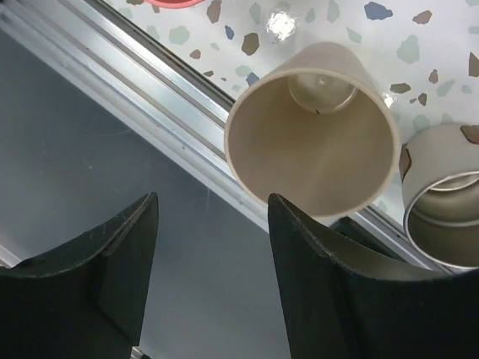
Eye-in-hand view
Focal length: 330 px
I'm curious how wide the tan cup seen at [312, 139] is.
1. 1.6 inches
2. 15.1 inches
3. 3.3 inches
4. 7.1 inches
3
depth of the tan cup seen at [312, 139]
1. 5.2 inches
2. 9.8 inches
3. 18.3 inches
2
